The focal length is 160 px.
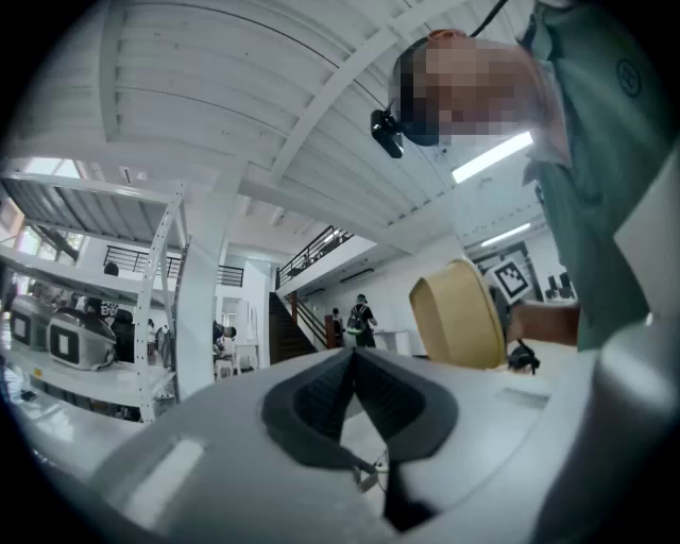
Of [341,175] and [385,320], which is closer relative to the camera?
[341,175]

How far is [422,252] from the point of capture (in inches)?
136.57

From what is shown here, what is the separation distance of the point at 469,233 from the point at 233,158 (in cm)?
448.2

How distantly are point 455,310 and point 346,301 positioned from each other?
4742 mm

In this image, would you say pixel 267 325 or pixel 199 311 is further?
pixel 267 325

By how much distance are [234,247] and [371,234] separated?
255.10 inches

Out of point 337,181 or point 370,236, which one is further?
point 370,236

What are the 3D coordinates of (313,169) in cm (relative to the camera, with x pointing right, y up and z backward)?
(-32.5, 111.1, -154.7)

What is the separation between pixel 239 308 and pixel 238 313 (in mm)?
158

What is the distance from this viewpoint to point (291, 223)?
6.95m

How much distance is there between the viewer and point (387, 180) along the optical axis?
5.783 ft

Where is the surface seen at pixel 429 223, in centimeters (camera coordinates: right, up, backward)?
(159.0, 89.4, -270.0)

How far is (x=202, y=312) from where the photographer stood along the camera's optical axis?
78.7 centimetres

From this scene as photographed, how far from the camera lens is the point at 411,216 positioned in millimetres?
2425

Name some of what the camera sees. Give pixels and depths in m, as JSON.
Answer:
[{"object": "container", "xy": [456, 316], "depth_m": 0.121}]

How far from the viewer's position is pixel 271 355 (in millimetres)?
2519

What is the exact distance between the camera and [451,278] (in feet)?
0.43

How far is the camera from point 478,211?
92.98 inches
